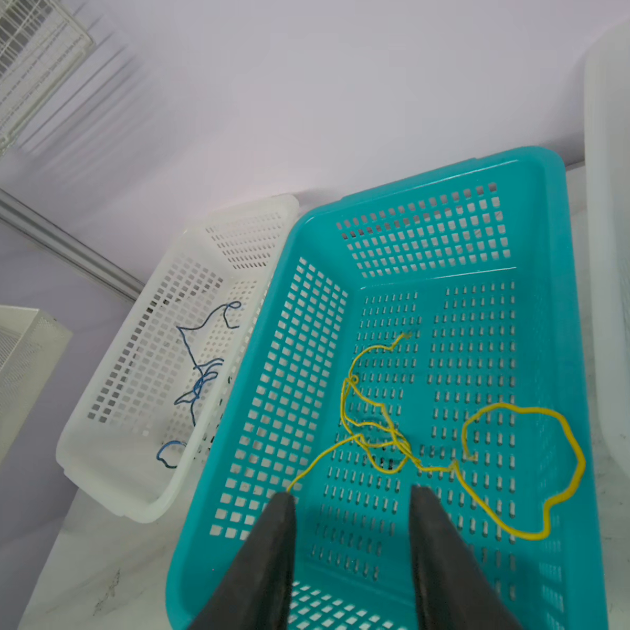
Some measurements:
Ignoring sideways offset, the teal basket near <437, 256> is ahead of the fingertips along the gripper's axis by 28.8 cm.
The lateral correction needed for the teal basket is to the right.
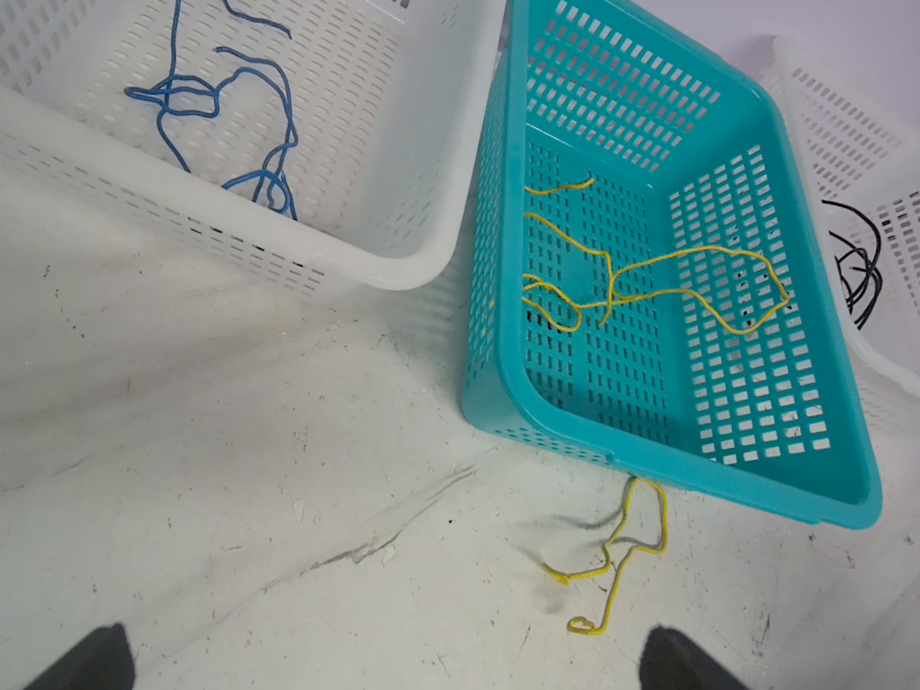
Ignoring sideways offset, the white basket near <12, 6> is ahead of the fingertips along the gripper's axis by 25.6 cm.
The lateral correction needed for the teal basket near <685, 404> is to the right.
